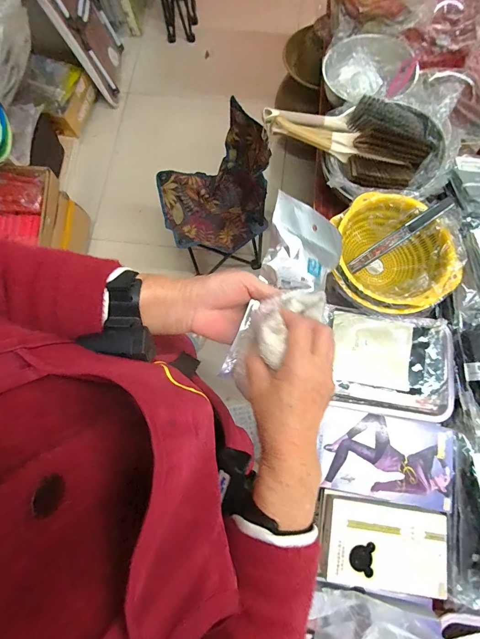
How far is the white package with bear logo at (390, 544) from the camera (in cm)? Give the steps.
Opposite edges: (320, 534), (447, 561)
True size: about 23.9 cm
Apparent size = sqrt((447 - 320)^2 + (561 - 534)^2) = 130 px
Focal length: about 330 px
Depth = focal length * true size / apparent size = 330 * 23.9 / 130 = 60.7 cm
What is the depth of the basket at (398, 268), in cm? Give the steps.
Opposite edges: (332, 271), (463, 271)
True size: about 30.7 cm
Apparent size = 463 - 332 = 131 px
Depth = focal length * true size / apparent size = 330 * 30.7 / 131 = 77.3 cm
